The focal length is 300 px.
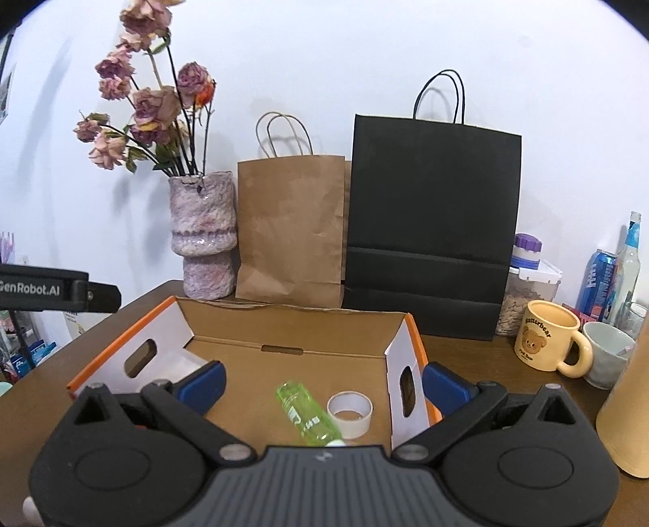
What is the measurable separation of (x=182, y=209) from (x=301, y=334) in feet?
1.013

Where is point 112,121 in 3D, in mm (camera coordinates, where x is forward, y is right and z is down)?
(566, -584, -470)

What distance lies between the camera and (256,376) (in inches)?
14.08

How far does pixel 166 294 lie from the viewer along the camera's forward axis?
58.1 cm

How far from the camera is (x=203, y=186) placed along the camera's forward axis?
465 mm

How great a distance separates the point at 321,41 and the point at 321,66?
5.8 cm

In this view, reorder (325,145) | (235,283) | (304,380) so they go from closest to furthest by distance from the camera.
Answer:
(304,380) → (325,145) → (235,283)

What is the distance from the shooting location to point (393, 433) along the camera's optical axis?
267 millimetres

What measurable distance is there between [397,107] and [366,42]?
0.146 m

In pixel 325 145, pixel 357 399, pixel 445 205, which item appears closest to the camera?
pixel 357 399

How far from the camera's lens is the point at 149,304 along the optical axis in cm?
53.2

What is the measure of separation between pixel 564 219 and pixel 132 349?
0.735m

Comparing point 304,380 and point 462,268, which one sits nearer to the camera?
point 304,380

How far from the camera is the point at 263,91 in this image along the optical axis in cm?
48.2

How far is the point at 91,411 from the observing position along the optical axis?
6.4 centimetres

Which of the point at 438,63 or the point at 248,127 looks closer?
the point at 438,63

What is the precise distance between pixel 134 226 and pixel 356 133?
0.623m

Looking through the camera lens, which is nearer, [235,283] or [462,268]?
[462,268]

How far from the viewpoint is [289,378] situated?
1.164ft

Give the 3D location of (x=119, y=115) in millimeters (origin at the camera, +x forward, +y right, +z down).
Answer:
(556, -548, -472)

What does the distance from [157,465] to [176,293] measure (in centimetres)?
61.3

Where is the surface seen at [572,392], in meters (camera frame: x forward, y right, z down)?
(0.298, 0.345, 0.140)

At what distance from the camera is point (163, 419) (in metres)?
0.067
